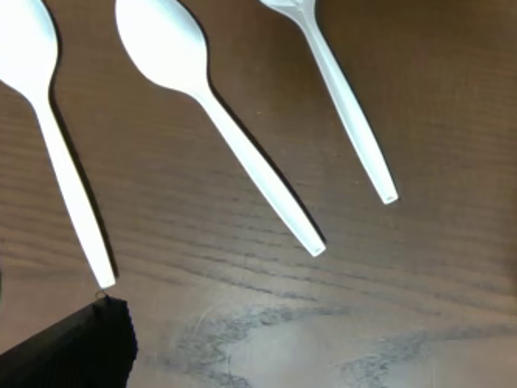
Input: When shrinking the frame from the left edge only, which survives the crop longest, the white plastic utensil at [17, 36] or the white spoon at [160, 30]?
Output: the white spoon
Input: Taking leftward in the camera view as positive, is the sideways position of the white spoon at [160, 30] minus that of the gripper positive or negative?
Output: positive
